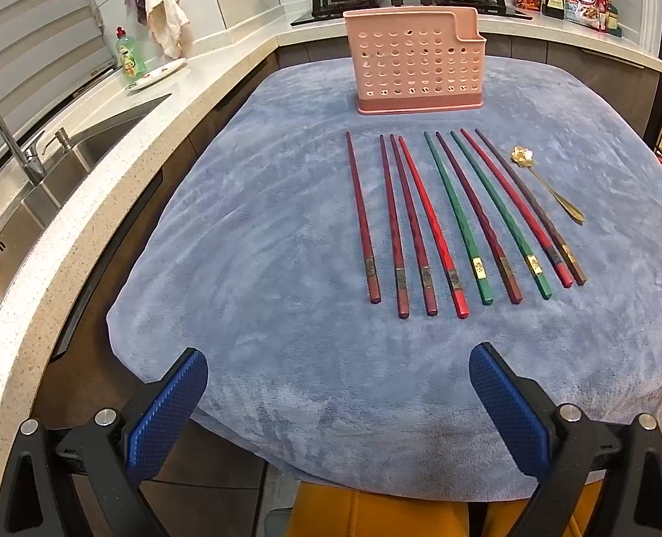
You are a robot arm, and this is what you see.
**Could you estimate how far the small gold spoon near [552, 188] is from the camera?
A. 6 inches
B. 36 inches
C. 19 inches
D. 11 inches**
D

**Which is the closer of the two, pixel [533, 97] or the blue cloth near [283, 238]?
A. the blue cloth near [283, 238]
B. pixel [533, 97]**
A

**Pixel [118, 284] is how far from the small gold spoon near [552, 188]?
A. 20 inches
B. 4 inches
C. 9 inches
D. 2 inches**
A

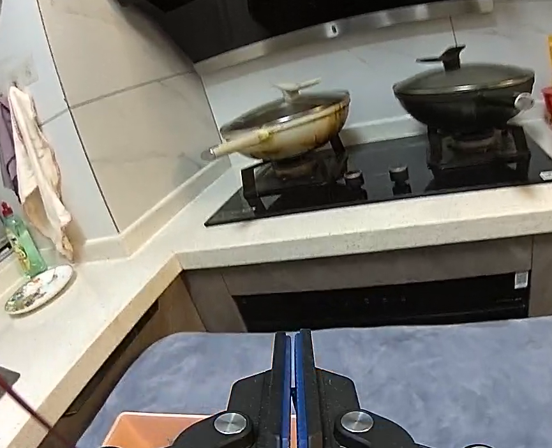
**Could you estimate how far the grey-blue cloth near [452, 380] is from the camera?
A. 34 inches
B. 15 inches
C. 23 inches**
B

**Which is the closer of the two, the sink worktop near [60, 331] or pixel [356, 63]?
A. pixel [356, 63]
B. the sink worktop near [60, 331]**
B

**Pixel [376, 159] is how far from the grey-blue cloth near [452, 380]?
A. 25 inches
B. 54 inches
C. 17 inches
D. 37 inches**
A

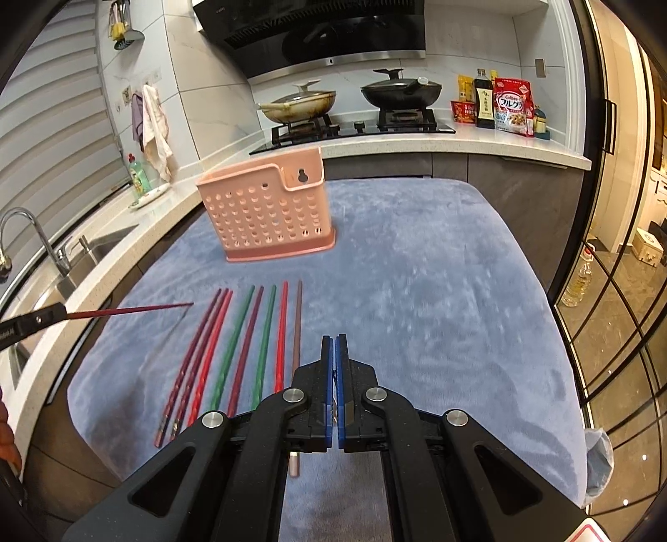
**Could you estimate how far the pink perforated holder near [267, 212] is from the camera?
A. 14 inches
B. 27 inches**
A

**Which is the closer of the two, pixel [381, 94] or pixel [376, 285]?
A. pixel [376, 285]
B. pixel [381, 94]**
A

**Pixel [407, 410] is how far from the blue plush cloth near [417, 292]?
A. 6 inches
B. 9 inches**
B

